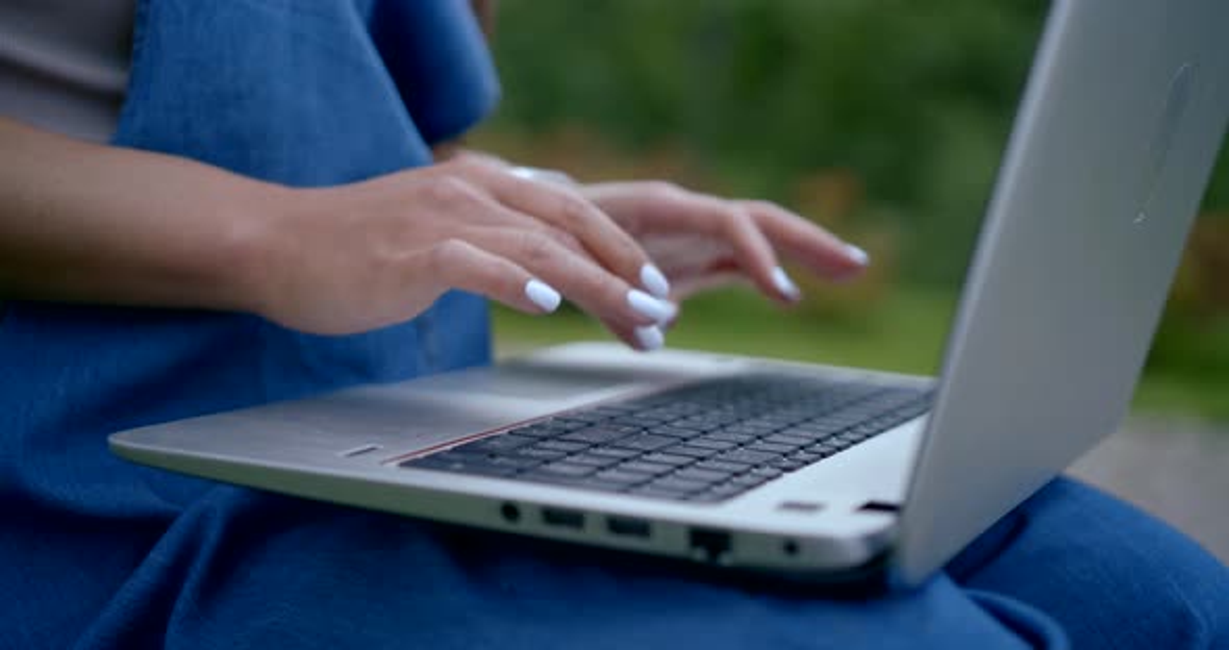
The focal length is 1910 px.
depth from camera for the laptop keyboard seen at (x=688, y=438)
30.2in.
